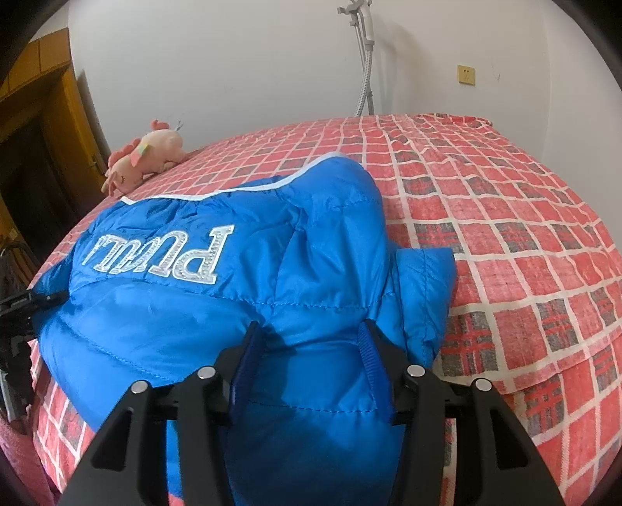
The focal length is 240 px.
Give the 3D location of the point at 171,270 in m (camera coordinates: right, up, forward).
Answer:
(-0.100, -0.004, 0.151)

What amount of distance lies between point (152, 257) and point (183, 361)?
0.10 meters

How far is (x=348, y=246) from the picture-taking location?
0.14m

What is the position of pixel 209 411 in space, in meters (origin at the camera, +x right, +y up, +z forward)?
(-0.030, -0.044, 0.057)

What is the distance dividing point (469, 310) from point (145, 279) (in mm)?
235

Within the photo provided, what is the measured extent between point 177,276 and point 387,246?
0.452 ft

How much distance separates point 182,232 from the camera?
178 mm

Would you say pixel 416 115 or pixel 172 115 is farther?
pixel 172 115

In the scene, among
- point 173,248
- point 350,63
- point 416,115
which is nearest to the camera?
point 173,248

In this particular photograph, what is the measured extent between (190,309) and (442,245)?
19.9 centimetres

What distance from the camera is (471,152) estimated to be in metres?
0.32

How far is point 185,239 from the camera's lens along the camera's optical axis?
0.558ft

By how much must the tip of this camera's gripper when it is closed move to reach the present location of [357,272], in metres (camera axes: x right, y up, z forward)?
(0.024, 0.032, 0.002)

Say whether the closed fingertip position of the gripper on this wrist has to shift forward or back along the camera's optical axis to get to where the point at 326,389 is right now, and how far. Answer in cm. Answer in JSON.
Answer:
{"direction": "back", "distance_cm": 3.0}

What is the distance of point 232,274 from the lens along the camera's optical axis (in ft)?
0.46

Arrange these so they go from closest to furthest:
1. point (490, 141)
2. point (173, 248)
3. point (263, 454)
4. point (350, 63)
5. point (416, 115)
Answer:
1. point (263, 454)
2. point (173, 248)
3. point (490, 141)
4. point (416, 115)
5. point (350, 63)

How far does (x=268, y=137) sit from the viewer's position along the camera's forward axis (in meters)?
0.58

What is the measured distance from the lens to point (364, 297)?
0.408 feet

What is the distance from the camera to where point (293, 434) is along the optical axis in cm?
8.5

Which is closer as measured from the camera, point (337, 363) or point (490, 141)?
point (337, 363)

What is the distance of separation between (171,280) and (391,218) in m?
0.20

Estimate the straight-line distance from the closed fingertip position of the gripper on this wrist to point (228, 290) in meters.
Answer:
0.05

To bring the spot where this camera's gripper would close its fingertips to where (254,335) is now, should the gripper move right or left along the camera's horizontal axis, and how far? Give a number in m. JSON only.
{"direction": "left", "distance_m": 0.027}

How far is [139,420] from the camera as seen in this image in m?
0.05

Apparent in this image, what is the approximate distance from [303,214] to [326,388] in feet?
0.39

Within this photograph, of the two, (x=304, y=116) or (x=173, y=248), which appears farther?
(x=304, y=116)

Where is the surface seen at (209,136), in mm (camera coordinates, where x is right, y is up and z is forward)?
(-554, 698, 1090)
